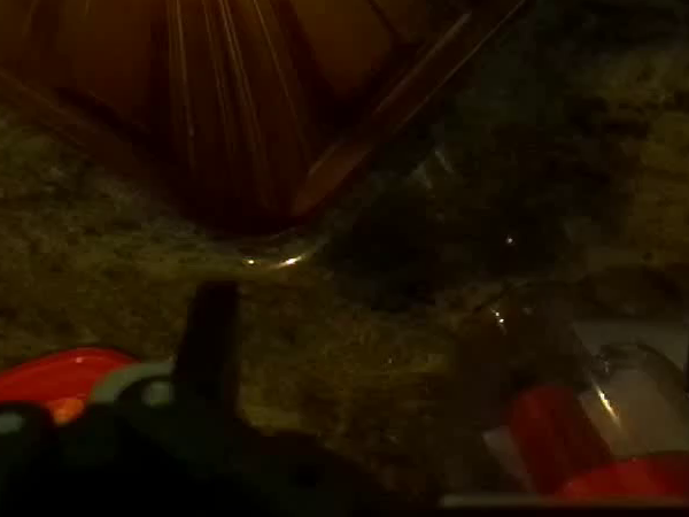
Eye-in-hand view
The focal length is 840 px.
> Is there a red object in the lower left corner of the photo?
Yes, there is.
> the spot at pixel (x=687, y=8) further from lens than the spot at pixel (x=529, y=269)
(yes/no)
no
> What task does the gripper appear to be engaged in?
Possibly approaching the amber object; the exact task is unclear.
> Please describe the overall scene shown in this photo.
The photo shows a dimly lit, mottled brown and dark stone-like surface. A translucent amber object with ridged sides extends from the top edge, and a clear object with red parts lies at the lower right. Dark shapes, including what appears to be a gripper finger, and a bright red item are visible at the lower left.
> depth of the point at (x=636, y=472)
18.5 inches
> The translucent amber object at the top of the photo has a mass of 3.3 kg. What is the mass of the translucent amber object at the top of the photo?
3.3 kg
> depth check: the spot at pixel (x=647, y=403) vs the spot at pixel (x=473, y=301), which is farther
the spot at pixel (x=473, y=301)
